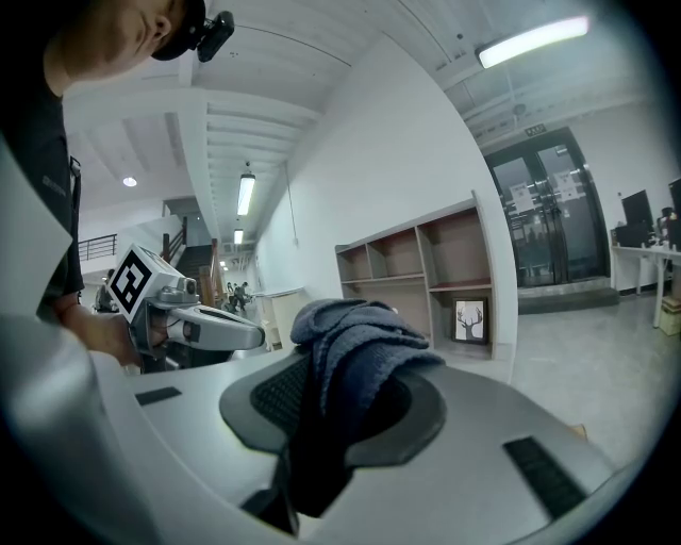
The dark blue cloth seen at <356, 341> sits 8.4 cm from the camera.
Measured in 3D, the distance from the dark blue cloth seen at <356, 341> to the point at <287, 212> is 234.9 cm.
Measured from the camera, the farther of the point at <485, 265> and the point at <309, 136> is the point at <309, 136>.
The range from the camera to the point at <298, 402> is 8.3 cm.
